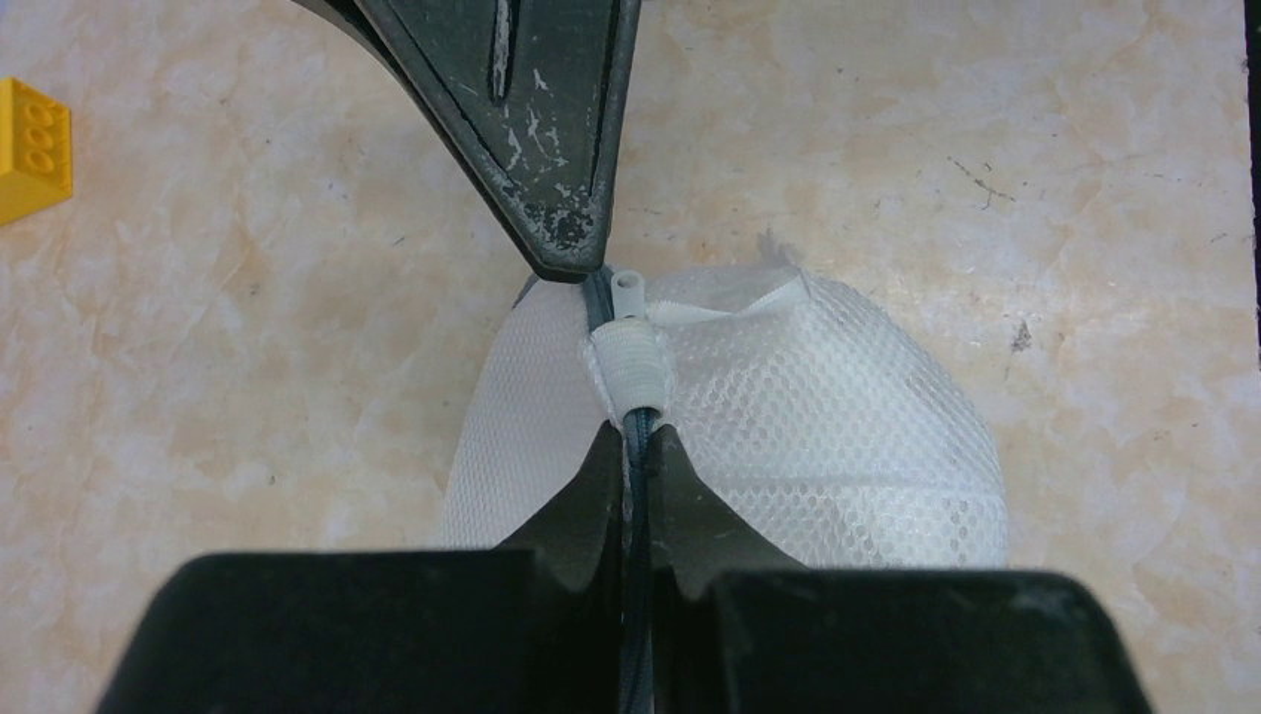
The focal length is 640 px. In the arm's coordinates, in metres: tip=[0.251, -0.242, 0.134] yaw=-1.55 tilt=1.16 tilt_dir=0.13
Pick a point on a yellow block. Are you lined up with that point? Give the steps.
Yellow block: at (33, 115)
Going straight down, the gripper lands at: (715, 482)
Error right in the image ≈ -0.383 m
Error up in the image ≈ 0.214 m
Image right, in the arm's axes = (cos(yaw), sin(yaw)) = (cos(-1.55), sin(-1.55)) = (0.021, -1.000)
Image up, in the arm's axes = (-sin(yaw), cos(yaw)) = (1.000, 0.021)
Move = error right × image right + error up × image up = -0.383 × (0.021, -1.000) + 0.214 × (1.000, 0.021) = (0.206, 0.387) m
Goal = tip + move = (0.251, -0.242) + (0.206, 0.387) = (0.457, 0.145) m
Length of the move = √(0.206² + 0.387²) = 0.438 m
Lined up (within 0.02 m)? 0.438 ≥ 0.02, so no
